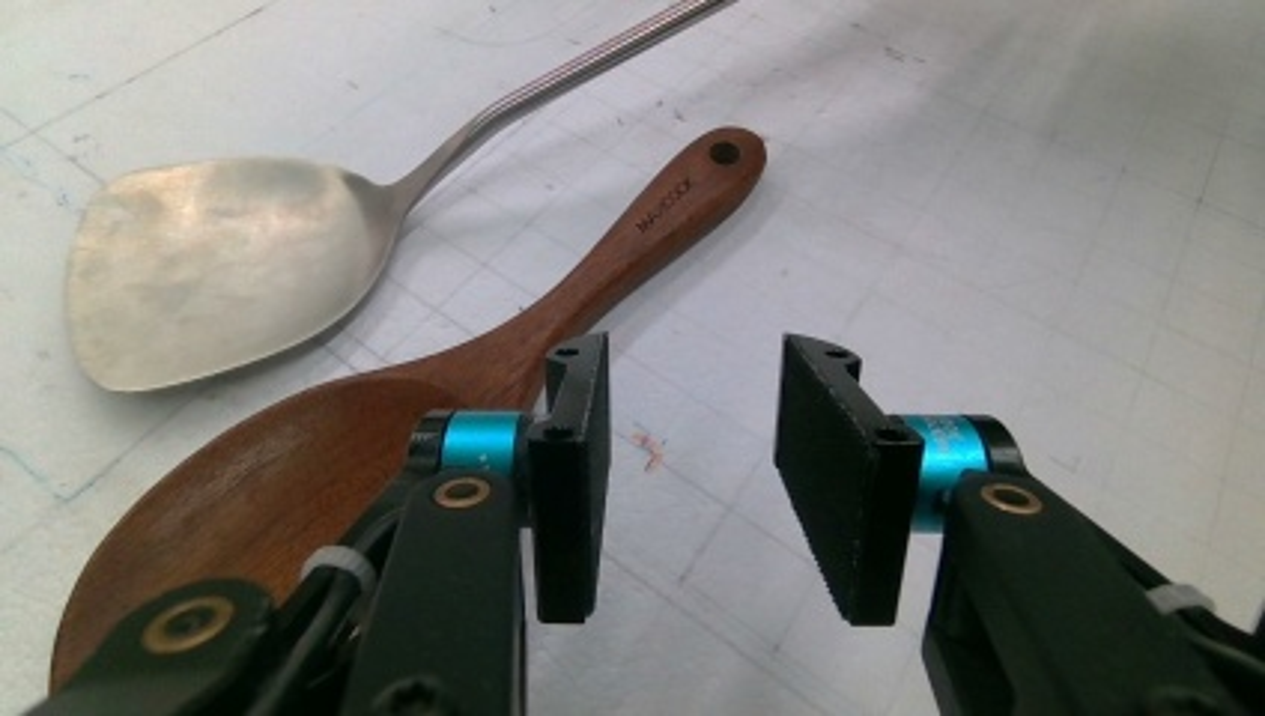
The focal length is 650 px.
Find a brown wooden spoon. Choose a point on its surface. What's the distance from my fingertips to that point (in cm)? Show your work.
Where the fingertips would meet: pixel (687, 400), depth ≈ 11.4 cm
Brown wooden spoon: pixel (270, 490), depth ≈ 14.3 cm
Forward = object depth - fingertip depth = 14.3 - 11.4 = 2.9 cm
Right of the fingertips ≈ -9.0 cm
Down from the fingertips ≈ 2.2 cm
Distance = √(forward² + right² + down²) = √(2.9² + (-9.0)² + 2.2²) = 9.7 cm
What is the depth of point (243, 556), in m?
0.135
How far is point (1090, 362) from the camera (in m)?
0.176
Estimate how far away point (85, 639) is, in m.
0.116
